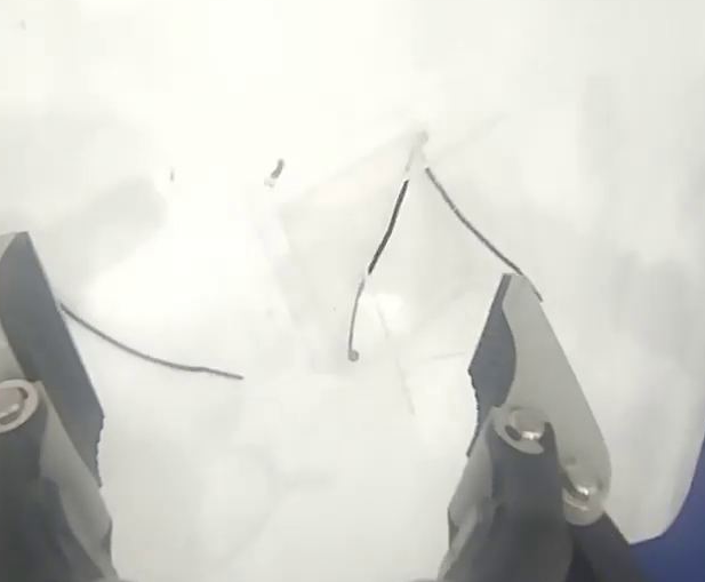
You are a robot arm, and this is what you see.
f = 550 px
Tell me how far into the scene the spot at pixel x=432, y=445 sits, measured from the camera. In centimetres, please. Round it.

Its depth is about 31 cm.

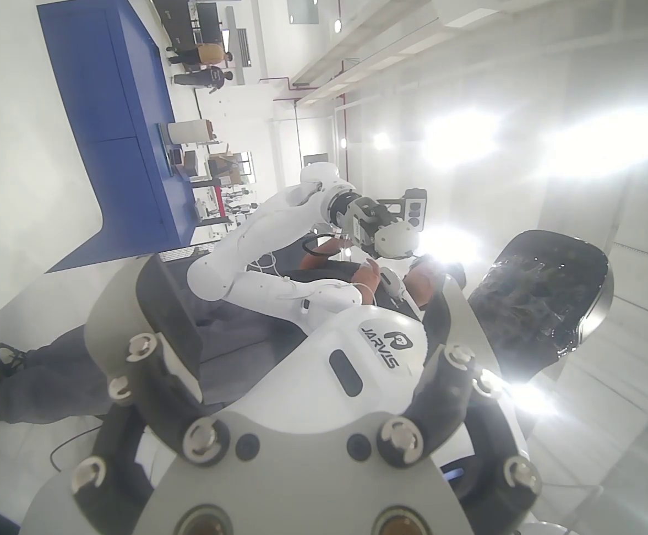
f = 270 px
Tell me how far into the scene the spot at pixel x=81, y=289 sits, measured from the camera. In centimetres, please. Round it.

Its depth is about 139 cm.

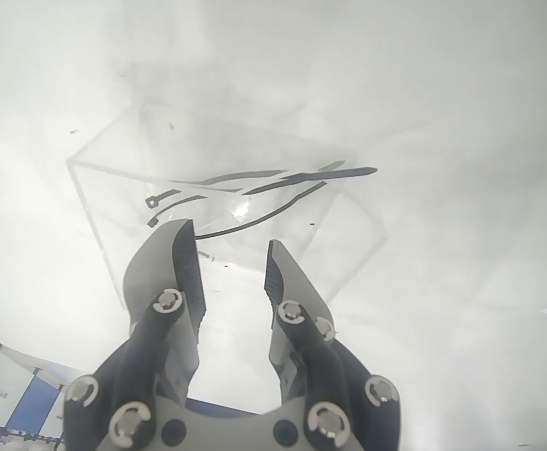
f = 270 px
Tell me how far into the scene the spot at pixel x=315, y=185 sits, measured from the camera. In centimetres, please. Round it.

Its depth is about 12 cm.

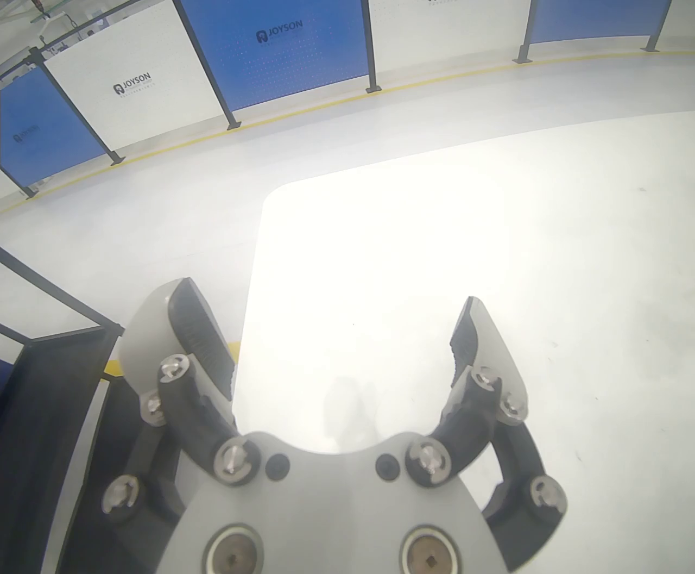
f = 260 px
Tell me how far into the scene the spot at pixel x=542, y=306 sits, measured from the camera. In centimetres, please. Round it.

Its depth is about 24 cm.

